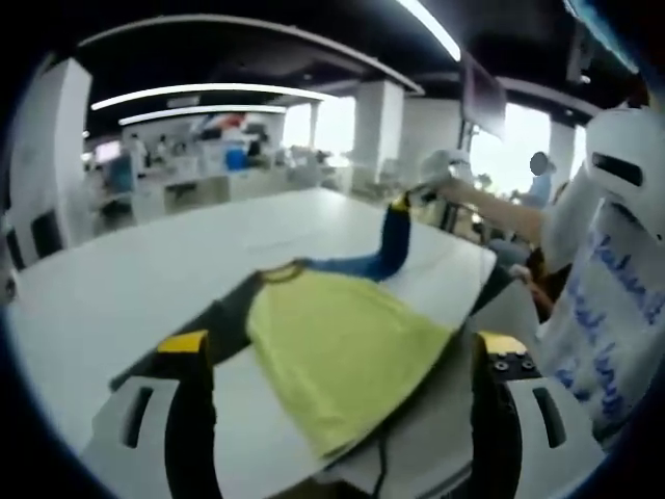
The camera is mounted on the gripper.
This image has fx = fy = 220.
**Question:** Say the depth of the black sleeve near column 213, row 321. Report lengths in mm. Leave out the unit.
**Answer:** 372

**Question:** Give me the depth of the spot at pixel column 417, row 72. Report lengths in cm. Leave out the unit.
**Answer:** 333.3

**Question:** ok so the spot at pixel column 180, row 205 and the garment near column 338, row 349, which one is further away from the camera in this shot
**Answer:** spot at pixel column 180, row 205

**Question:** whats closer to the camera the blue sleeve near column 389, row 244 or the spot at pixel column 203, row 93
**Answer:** blue sleeve near column 389, row 244

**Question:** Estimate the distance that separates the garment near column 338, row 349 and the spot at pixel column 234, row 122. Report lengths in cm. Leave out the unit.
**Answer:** 644.5

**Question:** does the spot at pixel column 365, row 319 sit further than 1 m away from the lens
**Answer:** no

